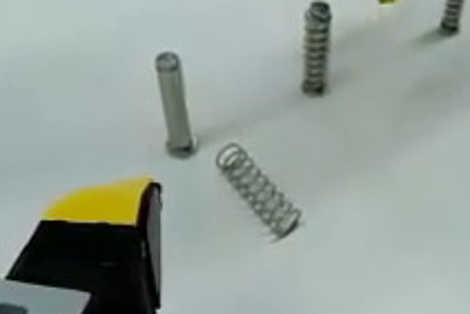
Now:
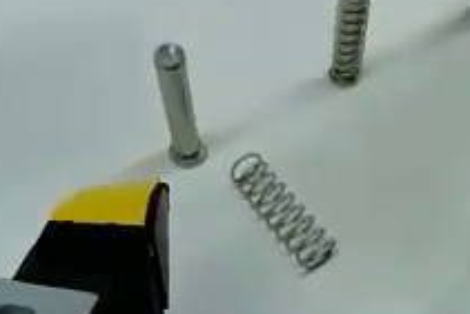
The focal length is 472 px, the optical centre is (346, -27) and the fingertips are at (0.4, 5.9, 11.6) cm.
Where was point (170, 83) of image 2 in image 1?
[168, 84]
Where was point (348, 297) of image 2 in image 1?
[332, 282]
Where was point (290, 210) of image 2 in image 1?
[266, 191]
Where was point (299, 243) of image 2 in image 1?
[272, 217]
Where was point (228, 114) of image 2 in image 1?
[216, 118]
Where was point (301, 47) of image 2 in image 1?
[277, 64]
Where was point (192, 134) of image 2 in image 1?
[186, 131]
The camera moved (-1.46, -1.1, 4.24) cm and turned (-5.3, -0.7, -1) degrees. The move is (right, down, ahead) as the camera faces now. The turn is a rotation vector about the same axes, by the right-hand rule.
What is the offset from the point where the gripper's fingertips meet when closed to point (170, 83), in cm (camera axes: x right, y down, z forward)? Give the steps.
Same point in image 1: (168, 84)
Lens distortion: significant, but it mostly cancels in the depth
Without the rotation = (168, 84) rotated by (5.3, 0.7, 1) degrees = (176, 35)
Shift in y = 35 − 83 = -48 px
Pixels from centre = 35 − (-27) = 62 px
Depth = (focal length × move down − pixels from centre × move ahead) / shift = (472 × (-1.1) − 62 × 4.24) / (-48) = (-519.2 − 262.88) / (-48) = -782.08 / (-48) = 16.3 cm
Right of the camera ≈ -6.5 cm
Down from the camera ≈ 4.1 cm
From the fingertips = (right, down, depth) − fingertips = (-6.5, 4.1, 16.3) − (0.4, 5.9, 11.6) = (-6.9, -1.8, 4.7) cm
Between the fingers? no
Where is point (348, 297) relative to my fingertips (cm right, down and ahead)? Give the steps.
Same point in image 1: (332, 282)
Lens distortion: too large to triangulate
Estimated depth ≈ 13.9 cm
Right of the camera ≈ 0.1 cm
Down from the camera ≈ 11.5 cm
From the fingertips = (right, down, depth) − fingertips = (0.1, 11.5, 13.9) − (0.4, 5.9, 11.6) = (-0.3, 5.6, 2.3) cm
Between the fingers? no
